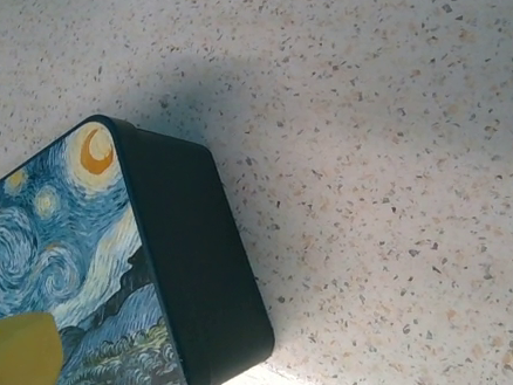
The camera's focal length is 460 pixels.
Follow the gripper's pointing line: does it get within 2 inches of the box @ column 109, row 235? no
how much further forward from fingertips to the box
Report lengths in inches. 3 inches
